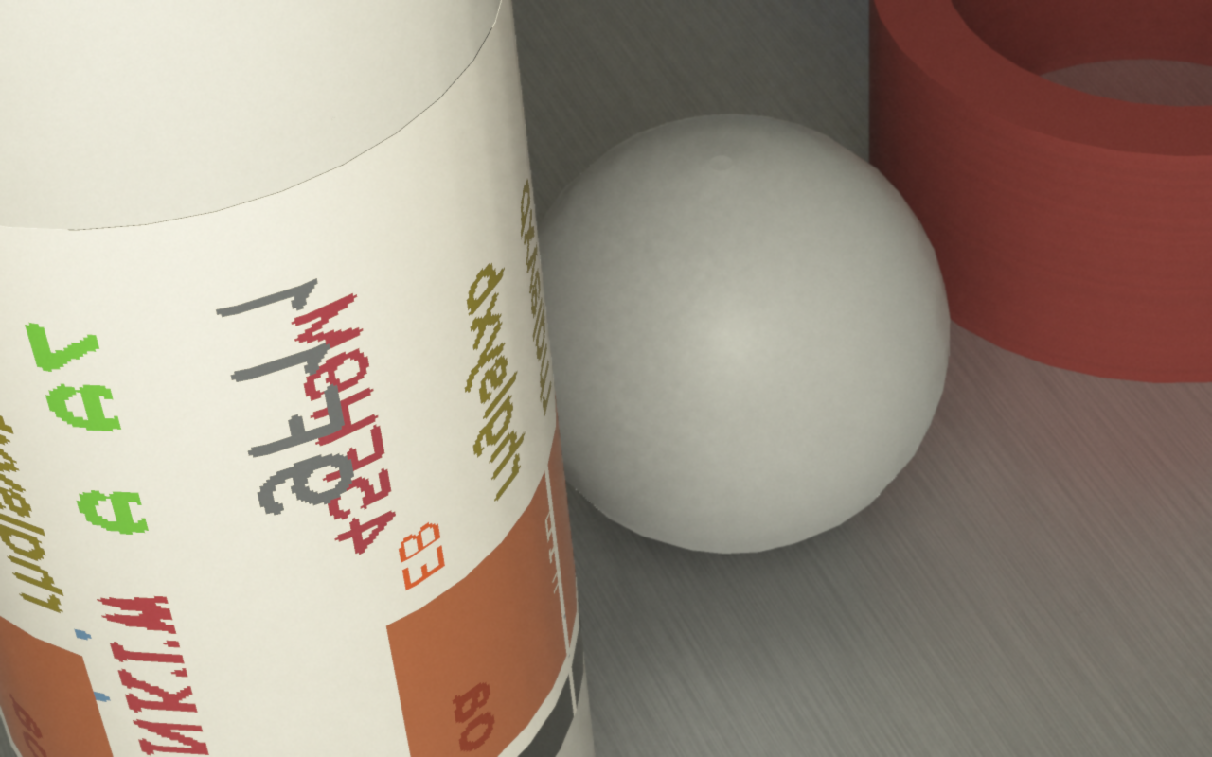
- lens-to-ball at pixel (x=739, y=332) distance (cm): 37.7
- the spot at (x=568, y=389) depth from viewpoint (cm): 38.9
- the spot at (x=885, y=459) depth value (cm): 39.3
